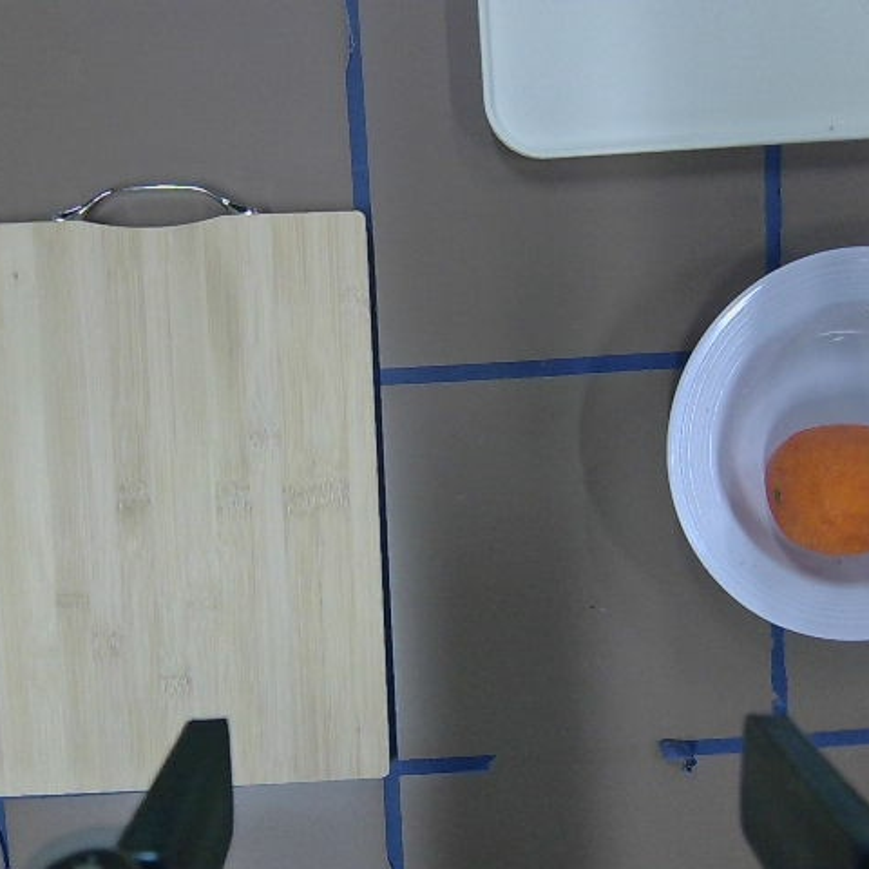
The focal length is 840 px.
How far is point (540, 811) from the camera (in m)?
0.519
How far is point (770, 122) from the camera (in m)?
0.487
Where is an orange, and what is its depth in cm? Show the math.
Location: (840, 480)
Edge pixels: (843, 424), (843, 554)
Apparent size = 554 - 424 = 130 px
Real size ≈ 7.2 cm
Distance = focal length · real size / apparent size = 840 · 7.2 / 130 = 46.5 cm
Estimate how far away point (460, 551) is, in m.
0.505
